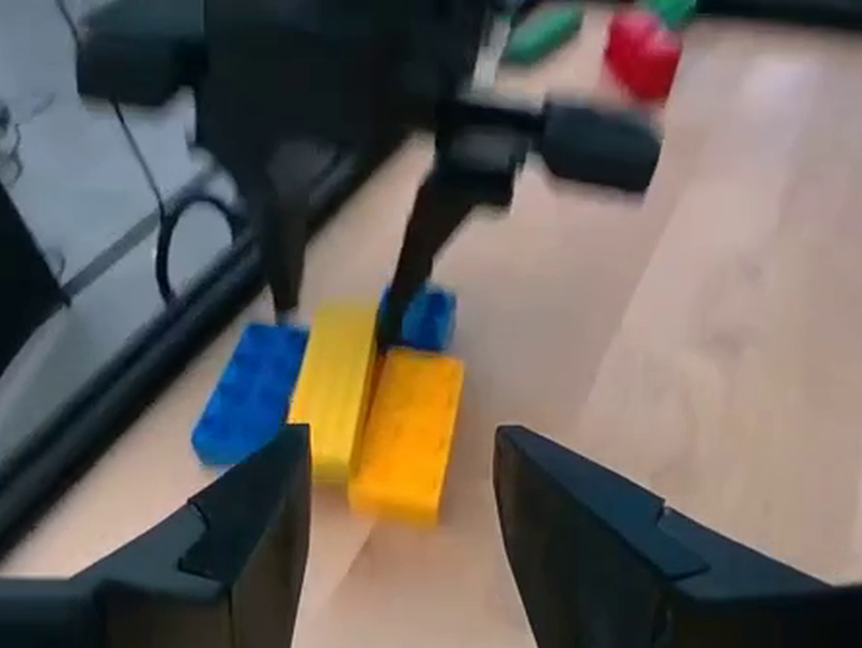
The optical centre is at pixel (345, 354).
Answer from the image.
Measured from the gripper fingertips, where does the yellow bar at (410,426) sit? Use mm and the camera axes x right, y down, z forward, and give x, y, z.

14, 7, 117

